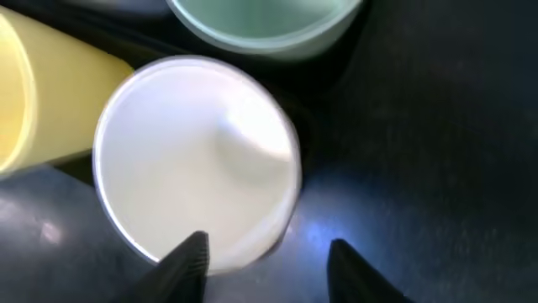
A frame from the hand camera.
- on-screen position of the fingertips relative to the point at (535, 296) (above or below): above
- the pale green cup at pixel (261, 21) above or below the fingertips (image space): above
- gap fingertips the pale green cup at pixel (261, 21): 12.8 cm
